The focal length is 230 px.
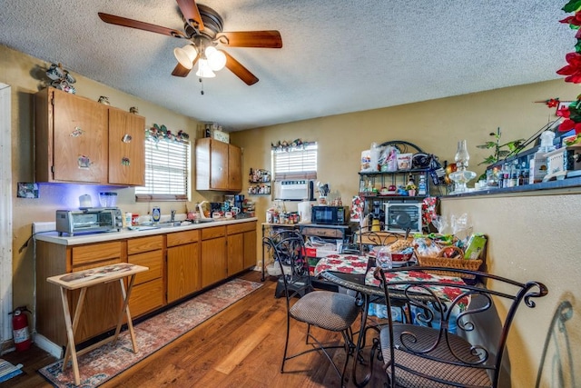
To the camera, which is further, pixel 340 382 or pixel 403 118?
pixel 403 118

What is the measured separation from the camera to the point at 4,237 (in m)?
1.93

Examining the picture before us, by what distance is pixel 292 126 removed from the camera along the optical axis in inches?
154

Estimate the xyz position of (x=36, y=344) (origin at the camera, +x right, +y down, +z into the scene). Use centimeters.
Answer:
(-223, 132, 200)

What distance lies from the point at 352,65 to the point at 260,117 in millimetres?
1828

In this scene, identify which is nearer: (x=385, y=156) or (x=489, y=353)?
(x=489, y=353)

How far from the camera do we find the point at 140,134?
8.85 ft

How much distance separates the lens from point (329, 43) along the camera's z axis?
189 centimetres

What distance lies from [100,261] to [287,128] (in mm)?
3075

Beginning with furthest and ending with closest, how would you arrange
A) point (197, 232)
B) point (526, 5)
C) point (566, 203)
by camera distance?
point (197, 232) → point (526, 5) → point (566, 203)

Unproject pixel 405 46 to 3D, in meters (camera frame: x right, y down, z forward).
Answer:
(0.98, -1.25, 1.94)

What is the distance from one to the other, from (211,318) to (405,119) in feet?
11.4

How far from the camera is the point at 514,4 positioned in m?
1.51

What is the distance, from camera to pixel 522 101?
8.58 ft

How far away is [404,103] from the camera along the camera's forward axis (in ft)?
10.3

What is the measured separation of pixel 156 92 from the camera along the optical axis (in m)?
2.77

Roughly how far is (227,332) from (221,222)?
1524 millimetres

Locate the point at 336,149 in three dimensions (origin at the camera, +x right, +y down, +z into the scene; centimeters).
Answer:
(73, -71, 361)

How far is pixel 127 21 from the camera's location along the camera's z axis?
1381mm

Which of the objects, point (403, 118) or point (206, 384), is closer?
point (206, 384)

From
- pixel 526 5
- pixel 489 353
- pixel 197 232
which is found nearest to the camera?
pixel 489 353

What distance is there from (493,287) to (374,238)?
1693 millimetres

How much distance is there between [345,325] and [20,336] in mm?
2696
